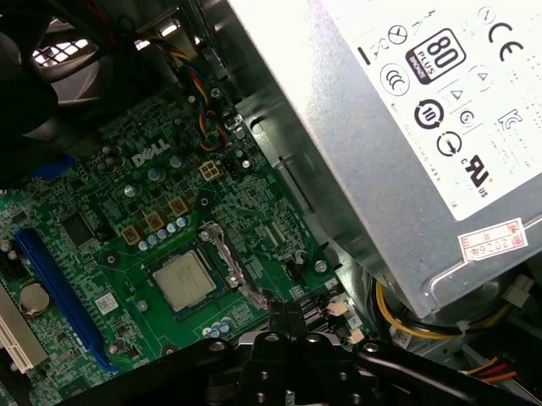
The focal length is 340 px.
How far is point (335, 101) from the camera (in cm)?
7.7
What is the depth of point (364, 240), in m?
0.09
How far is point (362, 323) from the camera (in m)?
0.23
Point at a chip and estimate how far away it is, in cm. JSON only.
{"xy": [76, 227], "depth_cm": 22.4}
